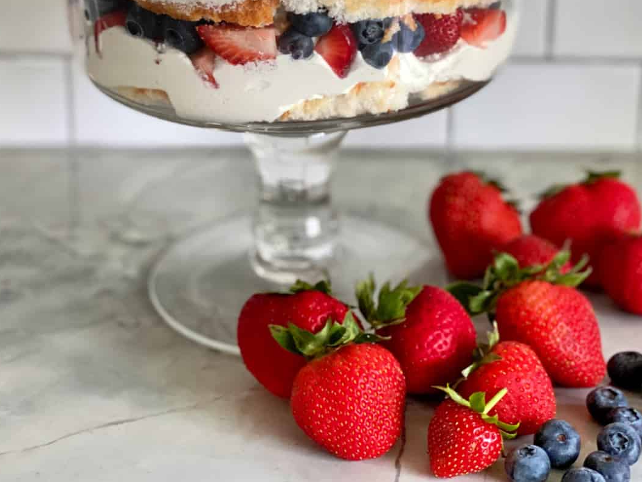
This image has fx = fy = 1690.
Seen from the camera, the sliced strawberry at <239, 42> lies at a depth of 76.0 centimetres.
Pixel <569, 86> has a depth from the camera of 105.8 centimetres.
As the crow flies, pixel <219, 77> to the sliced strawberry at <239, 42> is 2.3 centimetres.
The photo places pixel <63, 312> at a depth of 87.8 centimetres.
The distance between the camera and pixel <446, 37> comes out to 78.9 centimetres.
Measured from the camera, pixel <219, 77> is 77.3 centimetres away.
